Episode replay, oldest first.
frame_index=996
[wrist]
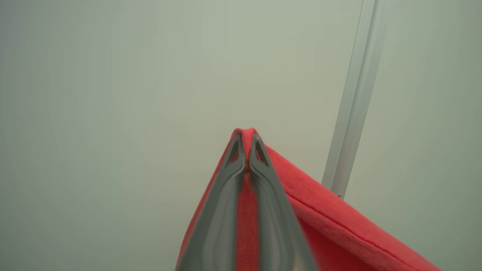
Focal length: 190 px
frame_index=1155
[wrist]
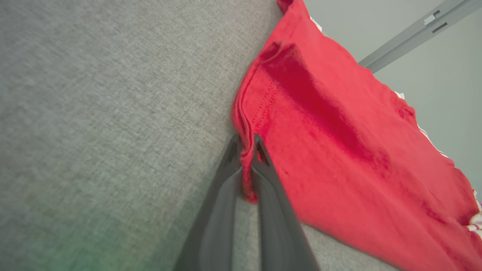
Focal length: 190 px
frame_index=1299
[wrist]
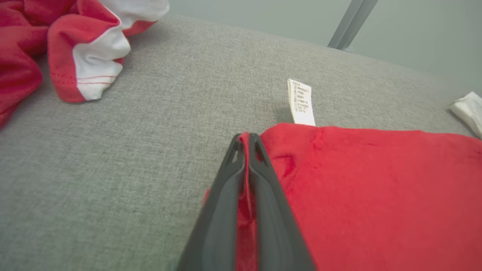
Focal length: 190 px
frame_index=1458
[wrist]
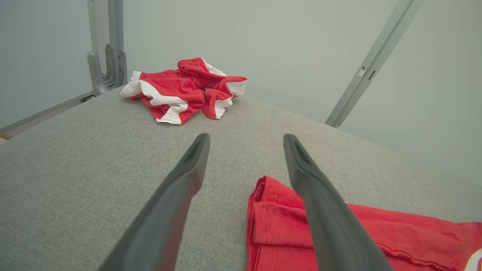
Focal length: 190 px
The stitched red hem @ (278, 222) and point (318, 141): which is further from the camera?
Point (318, 141) is the more distant one.
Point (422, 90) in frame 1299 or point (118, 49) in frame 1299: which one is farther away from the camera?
Point (422, 90) in frame 1299 is farther.
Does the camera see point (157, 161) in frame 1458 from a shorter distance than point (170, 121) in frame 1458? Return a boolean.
true
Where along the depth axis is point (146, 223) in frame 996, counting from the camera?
It's roughly 31 centimetres from the lens.
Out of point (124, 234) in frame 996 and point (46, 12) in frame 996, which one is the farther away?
Point (124, 234) in frame 996 sits farther back.
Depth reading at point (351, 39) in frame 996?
34 centimetres, roughly.
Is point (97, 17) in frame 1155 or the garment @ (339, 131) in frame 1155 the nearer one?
Point (97, 17) in frame 1155 is in front.
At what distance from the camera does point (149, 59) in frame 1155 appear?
Approximately 9 centimetres.
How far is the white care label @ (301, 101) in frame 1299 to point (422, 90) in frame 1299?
Estimated: 19 centimetres.
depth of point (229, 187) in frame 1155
Its depth is about 7 centimetres.
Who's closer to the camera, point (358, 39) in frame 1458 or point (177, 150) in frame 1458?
The nearer one is point (177, 150) in frame 1458.
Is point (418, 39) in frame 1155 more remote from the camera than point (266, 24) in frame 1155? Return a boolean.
true
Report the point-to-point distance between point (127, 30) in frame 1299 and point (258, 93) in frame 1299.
Straight line: 11 centimetres.
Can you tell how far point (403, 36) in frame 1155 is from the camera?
Somewhere near 48 centimetres.
